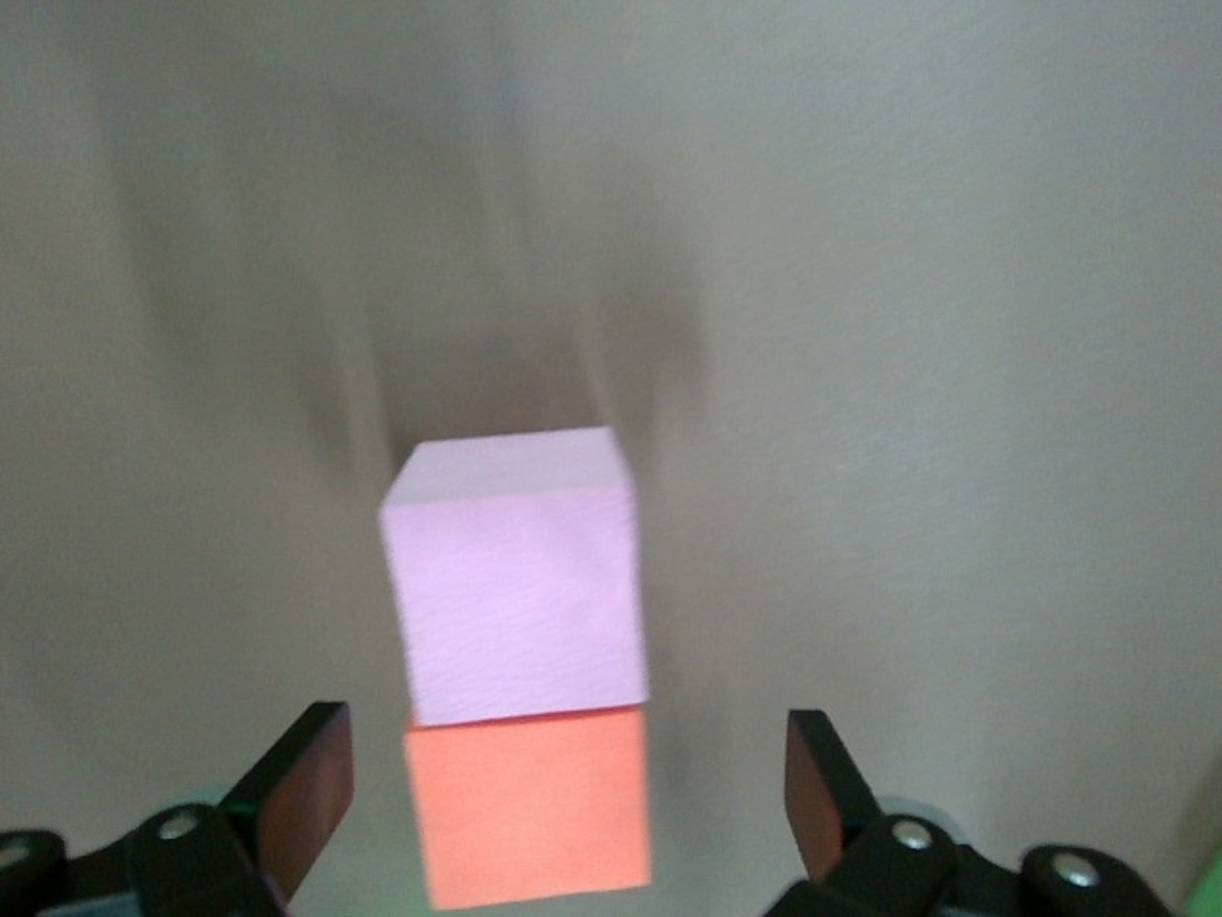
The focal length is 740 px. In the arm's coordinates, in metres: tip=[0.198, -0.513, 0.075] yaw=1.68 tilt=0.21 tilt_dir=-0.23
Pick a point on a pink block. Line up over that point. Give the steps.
Pink block: at (506, 530)
Where the gripper would land: (582, 687)
Gap right in the image ≈ -0.016 m
Gap up in the image ≈ 0.044 m
Image right, in the arm's axes = (cos(yaw), sin(yaw)) = (cos(1.68), sin(1.68)) = (-0.109, 0.994)
Image up, in the arm's axes = (-sin(yaw), cos(yaw)) = (-0.994, -0.109)
Move = gap right × image right + gap up × image up = -0.016 × (-0.109, 0.994) + 0.044 × (-0.994, -0.109) = (-0.042, -0.021) m
New position = tip + move = (0.198, -0.513) + (-0.042, -0.021) = (0.156, -0.534) m
Distance to move = √((-0.042)² + (-0.021)²) = 0.047 m
Already lined up (within 0.02 m)? 0.047 ≥ 0.02, so no
